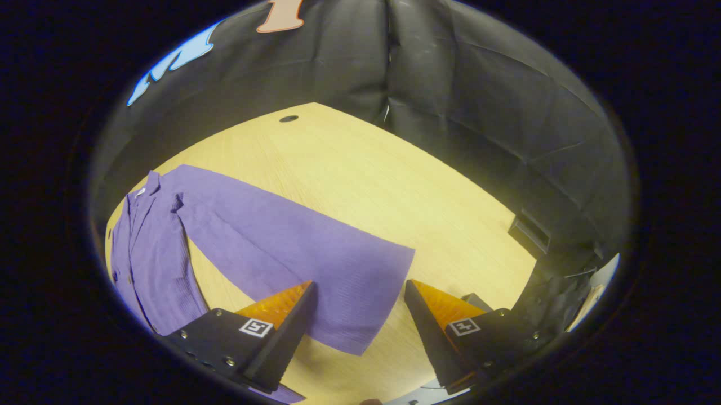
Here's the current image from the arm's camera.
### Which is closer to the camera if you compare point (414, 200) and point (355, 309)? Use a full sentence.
When point (414, 200) and point (355, 309) are compared by distance to the camera, the closer is point (355, 309).

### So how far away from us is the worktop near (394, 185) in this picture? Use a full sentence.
The distance from the camera to the worktop near (394, 185) comes out to 24.8 cm.

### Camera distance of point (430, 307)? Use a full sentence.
Point (430, 307) lies at roughly 9.2 cm from the camera.

